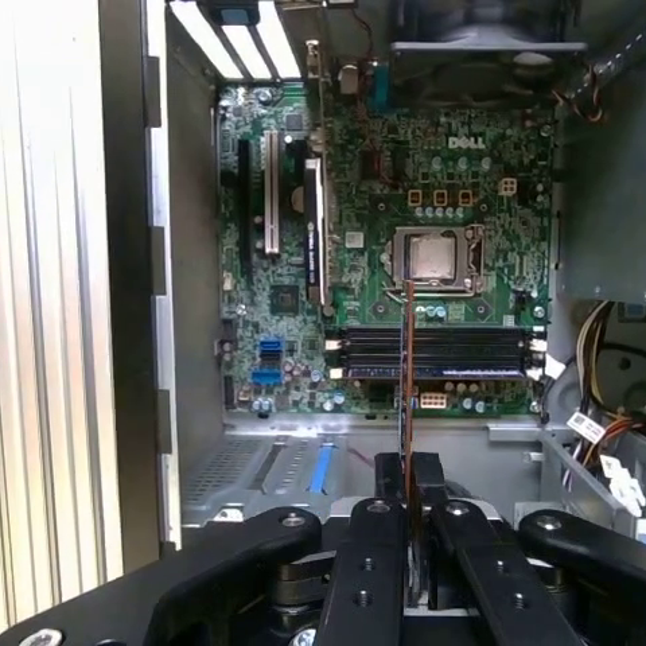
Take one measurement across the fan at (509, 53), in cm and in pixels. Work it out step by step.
Physical size ~ 8.8 cm
Opposite edges: (392, 53), (582, 53)
Apparent size = 582 - 392 = 190 px
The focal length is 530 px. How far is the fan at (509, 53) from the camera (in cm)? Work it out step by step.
Depth = focal length * physical size / apparent size = 530 * 8.8 / 190 = 24.5 cm
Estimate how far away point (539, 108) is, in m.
0.38
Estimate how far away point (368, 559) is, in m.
0.10
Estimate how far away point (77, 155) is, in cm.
40.4
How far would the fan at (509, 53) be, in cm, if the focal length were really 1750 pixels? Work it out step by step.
Depth = focal length * physical size / apparent size = 1750 * 8.8 / 190 = 81.1 cm
